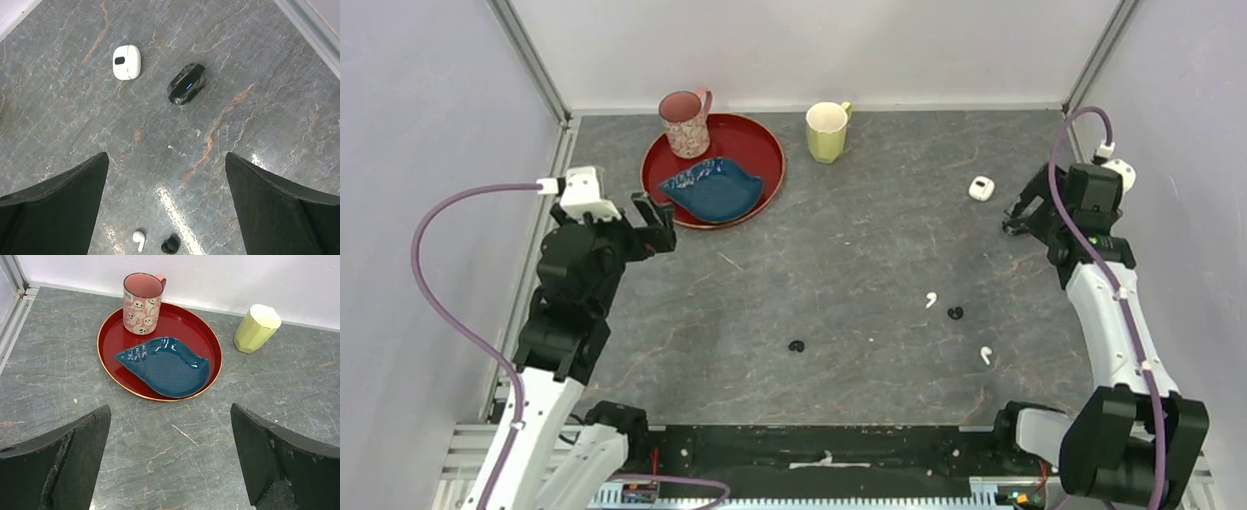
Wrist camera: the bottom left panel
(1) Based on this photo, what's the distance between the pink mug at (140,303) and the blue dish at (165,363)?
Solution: About 142 mm apart.
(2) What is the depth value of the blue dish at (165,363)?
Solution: Roughly 486 mm from the viewpoint.
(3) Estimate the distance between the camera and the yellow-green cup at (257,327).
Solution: Roughly 492 mm.
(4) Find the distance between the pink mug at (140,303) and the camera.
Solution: About 439 mm from the camera.
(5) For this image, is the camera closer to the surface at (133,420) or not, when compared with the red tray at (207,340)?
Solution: Yep.
